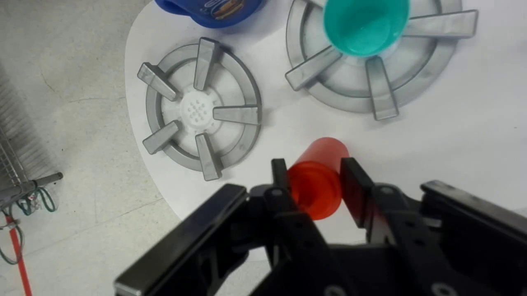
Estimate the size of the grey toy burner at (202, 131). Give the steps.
Real span ≈ 13.7 cm
Endpoints: (195, 43), (207, 180)
Span in the image = sqrt((207 - 195)^2 + (180 - 43)^2) = 138 px
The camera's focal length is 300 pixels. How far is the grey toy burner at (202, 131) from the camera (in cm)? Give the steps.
Depth = focal length * real span / span in the image = 300 * 13.7 / 138 = 29.8 cm
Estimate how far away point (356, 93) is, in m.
0.261
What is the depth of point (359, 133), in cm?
27.2
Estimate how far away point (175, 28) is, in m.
0.311
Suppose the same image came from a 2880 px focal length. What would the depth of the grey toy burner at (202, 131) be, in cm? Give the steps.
Depth = focal length * real span / span in the image = 2880 * 13.7 / 138 = 285.9 cm
